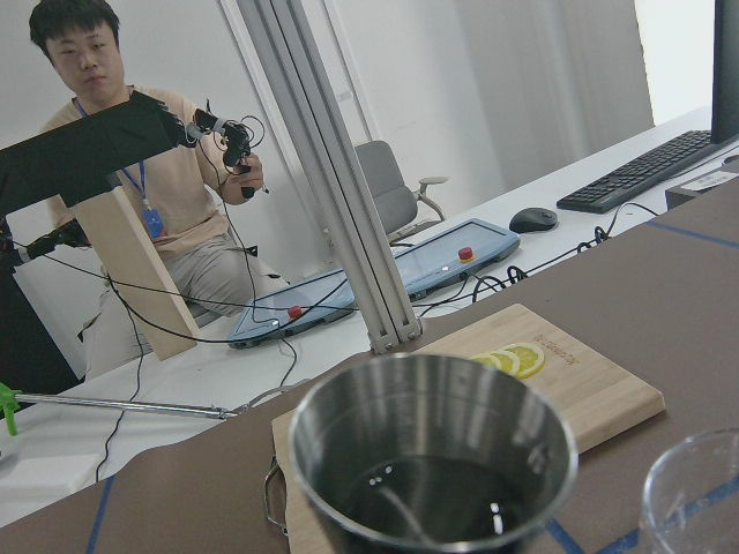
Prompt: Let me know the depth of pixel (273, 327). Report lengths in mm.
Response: 1120 mm

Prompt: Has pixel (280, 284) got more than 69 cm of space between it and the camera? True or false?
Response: true

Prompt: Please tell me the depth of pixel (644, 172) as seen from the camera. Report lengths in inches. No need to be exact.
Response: 47 in

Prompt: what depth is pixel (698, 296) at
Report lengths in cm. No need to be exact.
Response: 57 cm

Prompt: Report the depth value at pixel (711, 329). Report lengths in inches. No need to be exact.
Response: 20 in

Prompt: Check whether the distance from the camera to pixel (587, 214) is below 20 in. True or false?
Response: false

